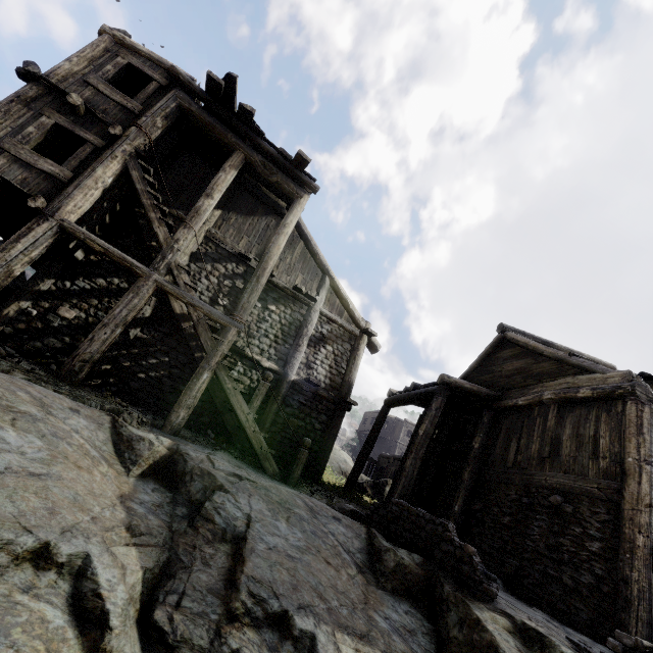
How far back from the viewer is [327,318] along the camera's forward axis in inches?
507

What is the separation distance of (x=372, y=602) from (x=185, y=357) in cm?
788

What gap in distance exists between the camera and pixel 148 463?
586 centimetres

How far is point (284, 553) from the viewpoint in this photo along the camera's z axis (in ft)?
17.3

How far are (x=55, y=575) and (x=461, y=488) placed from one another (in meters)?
10.6

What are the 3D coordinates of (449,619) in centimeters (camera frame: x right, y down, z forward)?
(195, 465, 517)

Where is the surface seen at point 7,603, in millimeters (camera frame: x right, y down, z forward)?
(-3054, 2653, 3127)

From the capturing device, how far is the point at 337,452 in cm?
2148

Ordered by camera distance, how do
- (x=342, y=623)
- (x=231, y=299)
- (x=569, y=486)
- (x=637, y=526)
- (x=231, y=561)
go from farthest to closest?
(x=231, y=299)
(x=569, y=486)
(x=637, y=526)
(x=231, y=561)
(x=342, y=623)

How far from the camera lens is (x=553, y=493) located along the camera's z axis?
820 centimetres

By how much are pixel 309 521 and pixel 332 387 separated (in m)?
6.30

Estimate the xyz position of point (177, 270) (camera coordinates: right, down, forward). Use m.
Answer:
(-3.87, -1.44, 8.45)

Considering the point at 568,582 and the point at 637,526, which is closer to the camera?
the point at 637,526

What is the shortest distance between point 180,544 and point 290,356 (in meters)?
6.98

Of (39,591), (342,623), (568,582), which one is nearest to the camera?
(39,591)

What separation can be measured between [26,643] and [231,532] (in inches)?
109

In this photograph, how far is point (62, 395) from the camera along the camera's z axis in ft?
19.8

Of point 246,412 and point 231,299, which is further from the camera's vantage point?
point 231,299

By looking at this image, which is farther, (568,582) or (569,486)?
(569,486)

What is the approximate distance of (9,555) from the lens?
3.30 metres

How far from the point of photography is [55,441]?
460cm

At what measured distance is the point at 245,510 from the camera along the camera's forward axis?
19.3 feet

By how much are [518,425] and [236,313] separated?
9.35m
